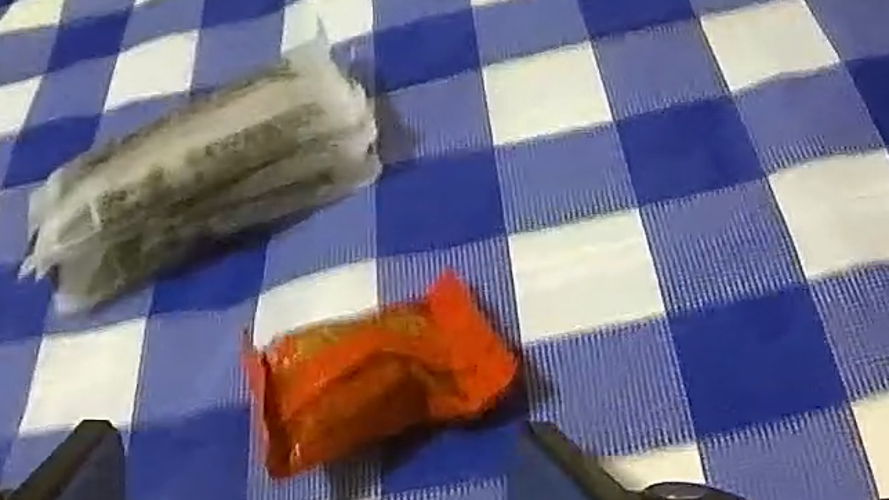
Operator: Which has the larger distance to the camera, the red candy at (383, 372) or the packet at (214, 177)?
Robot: the packet
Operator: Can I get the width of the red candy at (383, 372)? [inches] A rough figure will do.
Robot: about 1 in
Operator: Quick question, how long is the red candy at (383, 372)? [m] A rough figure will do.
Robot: about 0.05 m
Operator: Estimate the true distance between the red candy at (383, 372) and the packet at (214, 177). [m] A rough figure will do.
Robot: about 0.07 m
